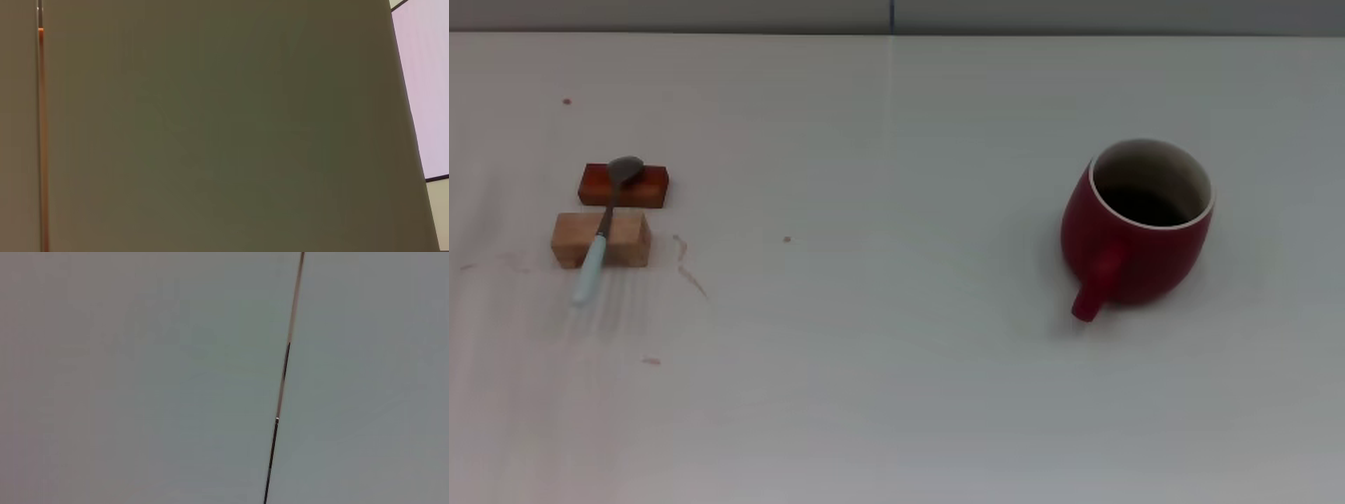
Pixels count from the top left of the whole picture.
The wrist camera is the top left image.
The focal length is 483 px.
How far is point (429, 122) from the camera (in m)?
3.637
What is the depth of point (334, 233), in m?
0.484
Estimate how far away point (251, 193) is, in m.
0.459
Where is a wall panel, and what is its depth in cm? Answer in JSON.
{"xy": [208, 110], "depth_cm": 45.3}
